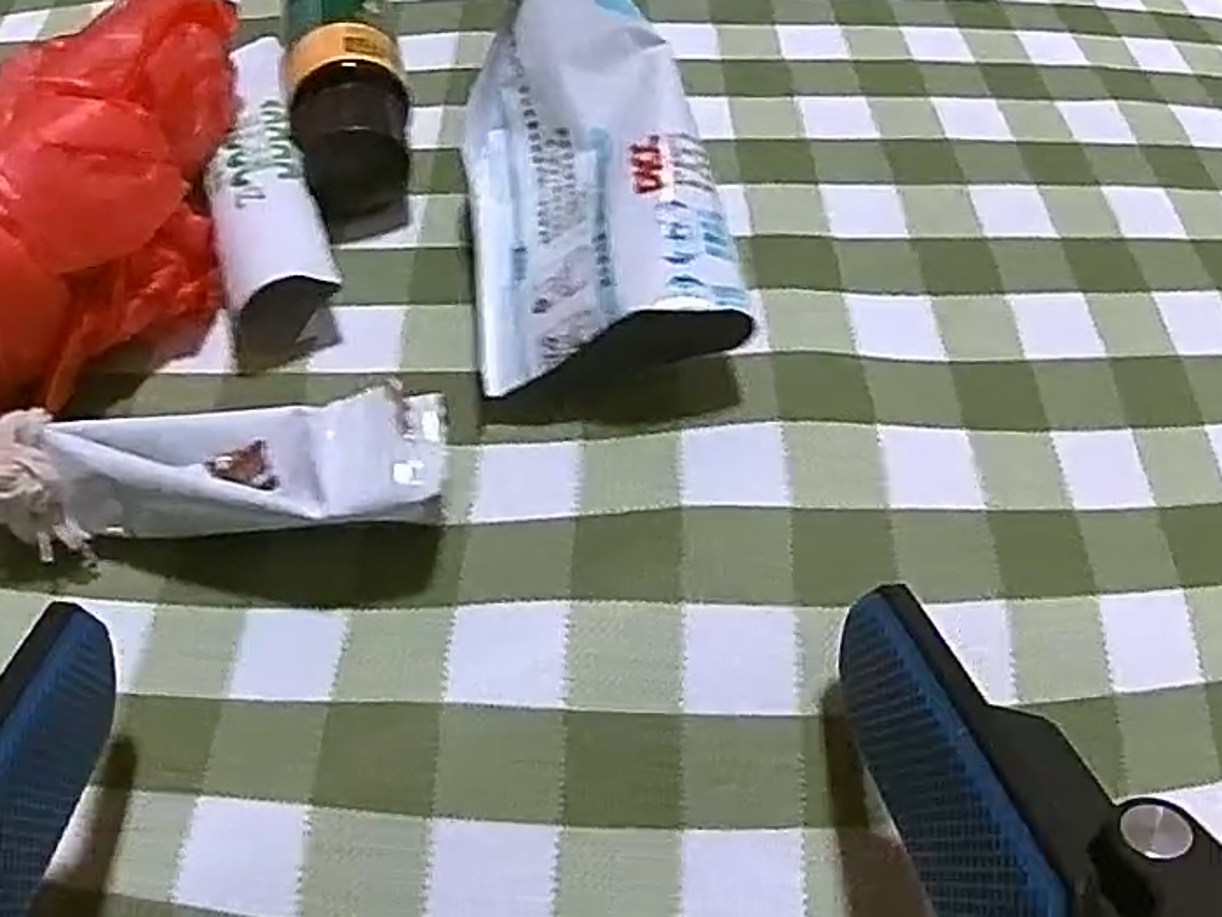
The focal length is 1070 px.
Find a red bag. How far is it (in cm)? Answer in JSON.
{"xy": [18, 260], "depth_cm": 14.5}
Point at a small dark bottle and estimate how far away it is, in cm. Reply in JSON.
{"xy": [347, 95], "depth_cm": 18.5}
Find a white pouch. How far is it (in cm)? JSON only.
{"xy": [598, 229], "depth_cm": 15.6}
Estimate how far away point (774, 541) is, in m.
0.134
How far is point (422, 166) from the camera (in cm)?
19.8
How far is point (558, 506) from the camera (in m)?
0.142
